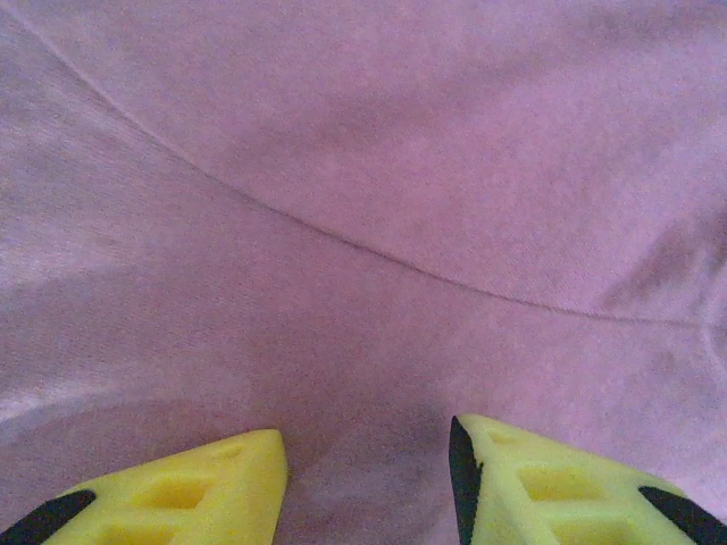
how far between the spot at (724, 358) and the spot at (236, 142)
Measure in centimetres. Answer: 12.7 cm.
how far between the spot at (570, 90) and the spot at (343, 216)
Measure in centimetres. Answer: 5.5 cm.
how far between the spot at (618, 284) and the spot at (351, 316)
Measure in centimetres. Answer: 6.3 cm.
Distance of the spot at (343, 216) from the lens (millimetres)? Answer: 88 mm.
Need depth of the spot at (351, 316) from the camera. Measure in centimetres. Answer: 9.2 cm.
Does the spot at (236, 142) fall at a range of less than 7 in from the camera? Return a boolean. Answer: True
